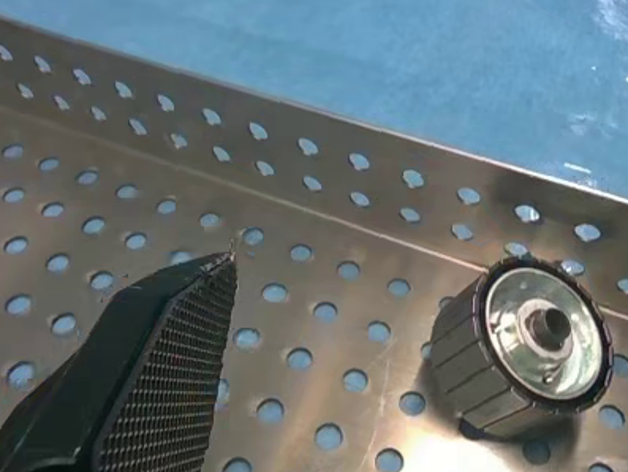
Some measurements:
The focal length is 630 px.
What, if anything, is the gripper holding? Nothing is being held.
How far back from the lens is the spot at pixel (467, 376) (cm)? 13.7
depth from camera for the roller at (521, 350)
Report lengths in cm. 12.9
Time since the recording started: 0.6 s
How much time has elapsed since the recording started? 0.6 seconds.
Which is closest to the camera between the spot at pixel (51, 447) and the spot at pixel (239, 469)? spot at pixel (51, 447)
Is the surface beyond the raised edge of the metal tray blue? Yes, it is blue.
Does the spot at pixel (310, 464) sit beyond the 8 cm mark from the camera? yes
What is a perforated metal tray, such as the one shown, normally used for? It is normally used to hold items while allowing liquid or air to pass through its holes.
